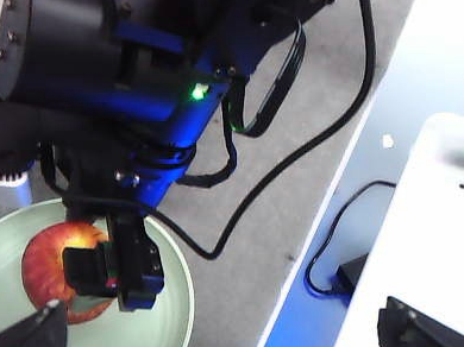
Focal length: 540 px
- How far do I need to slide sideways to line up with the apple, in millimetres? Roughly is fine. Positive means right.
= -108
- Project the fingertip-to-apple vector onto the approach axis: how long is it, in millimetres? Roughly is fine.
= 173
